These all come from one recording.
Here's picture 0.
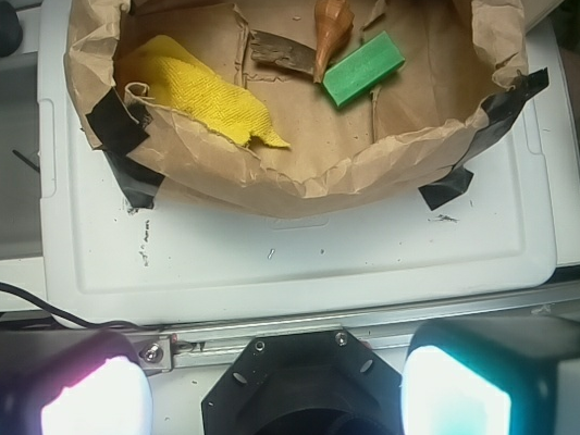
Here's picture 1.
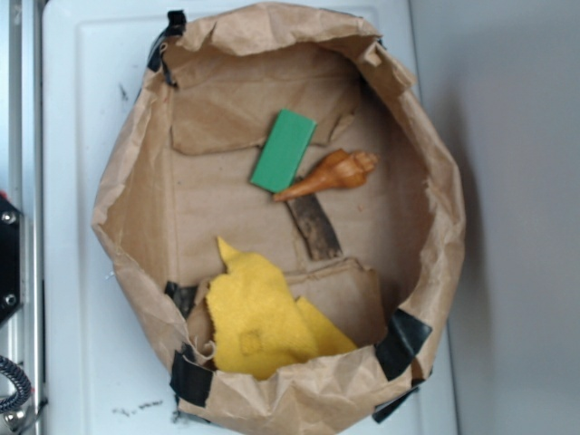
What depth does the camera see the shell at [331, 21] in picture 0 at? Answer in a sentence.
The depth of the shell at [331, 21] in picture 0 is 10.7 inches.
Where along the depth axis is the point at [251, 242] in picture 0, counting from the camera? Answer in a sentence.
The camera sees the point at [251, 242] in picture 0 at a depth of 10.8 inches.
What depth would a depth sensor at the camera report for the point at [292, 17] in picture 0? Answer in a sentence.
Relative to the camera, the point at [292, 17] in picture 0 sits at a depth of 11.5 inches.
